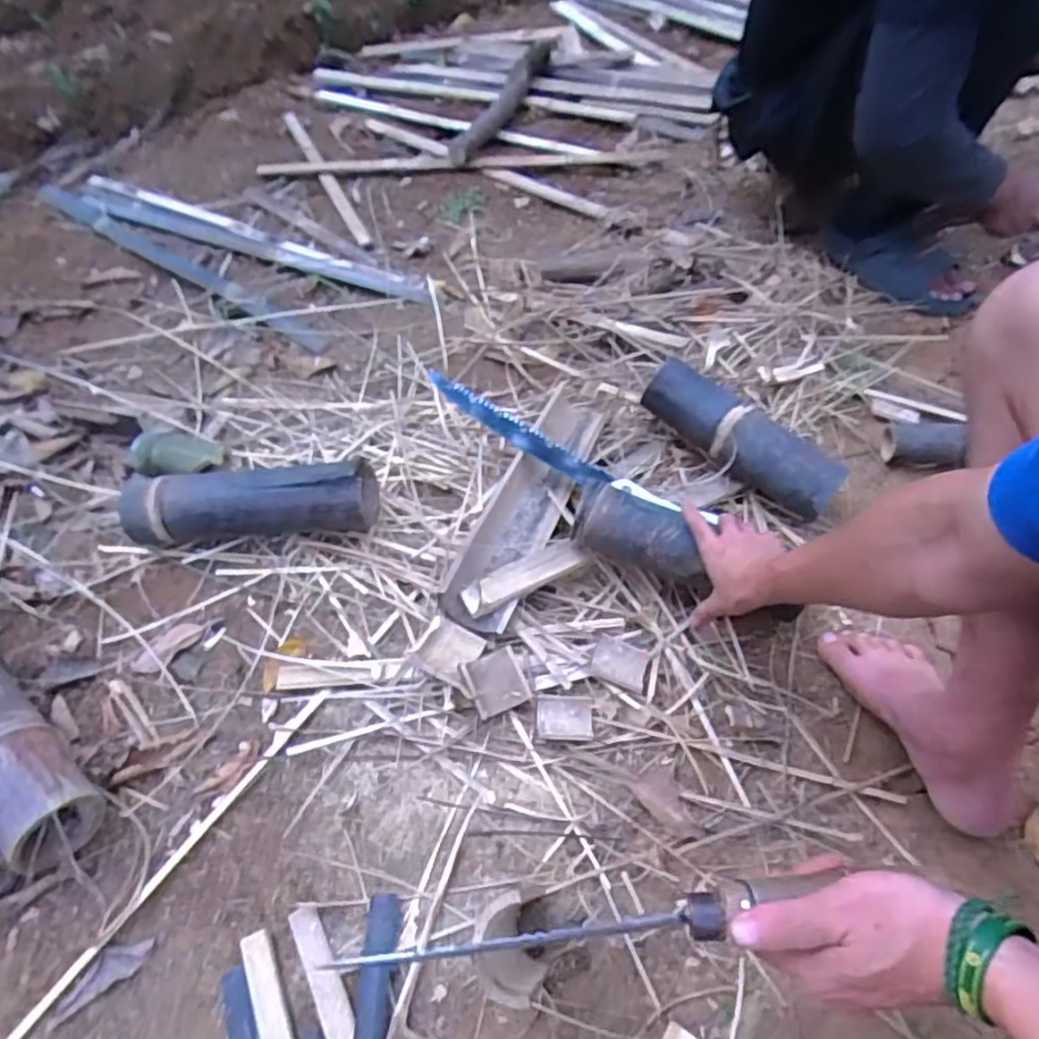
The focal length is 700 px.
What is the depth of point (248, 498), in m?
0.857
